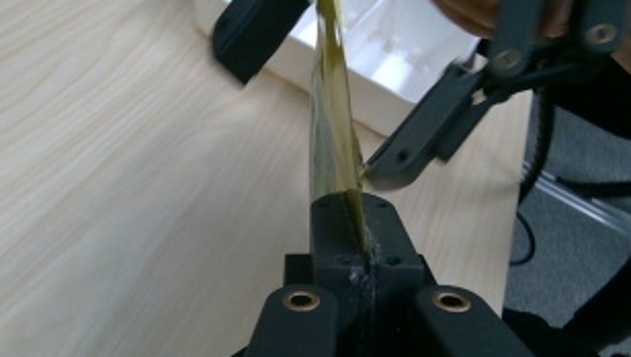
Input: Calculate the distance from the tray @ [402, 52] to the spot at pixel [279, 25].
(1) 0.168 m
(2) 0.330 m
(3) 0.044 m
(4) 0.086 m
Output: (2)
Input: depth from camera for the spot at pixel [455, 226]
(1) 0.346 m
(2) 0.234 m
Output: (1)
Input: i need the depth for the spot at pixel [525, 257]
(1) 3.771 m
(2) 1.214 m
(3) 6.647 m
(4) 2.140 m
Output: (2)
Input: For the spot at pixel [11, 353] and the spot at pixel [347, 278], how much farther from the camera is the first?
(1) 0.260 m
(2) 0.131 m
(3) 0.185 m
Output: (2)
